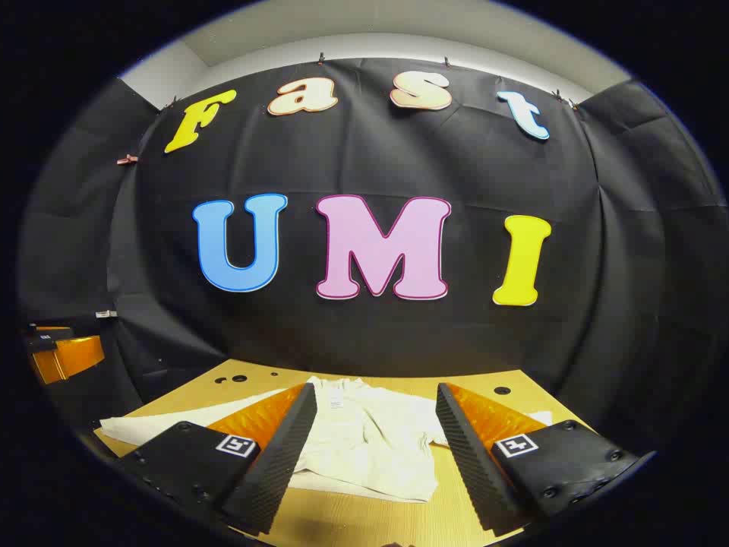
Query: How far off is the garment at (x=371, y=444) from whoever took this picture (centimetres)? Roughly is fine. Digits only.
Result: 38
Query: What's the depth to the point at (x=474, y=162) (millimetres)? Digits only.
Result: 618
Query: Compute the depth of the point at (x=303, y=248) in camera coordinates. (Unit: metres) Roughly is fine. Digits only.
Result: 0.65
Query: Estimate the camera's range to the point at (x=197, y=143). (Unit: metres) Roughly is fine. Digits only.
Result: 0.56
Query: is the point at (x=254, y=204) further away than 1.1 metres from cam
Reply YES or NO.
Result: NO
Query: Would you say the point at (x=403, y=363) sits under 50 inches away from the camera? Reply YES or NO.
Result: YES
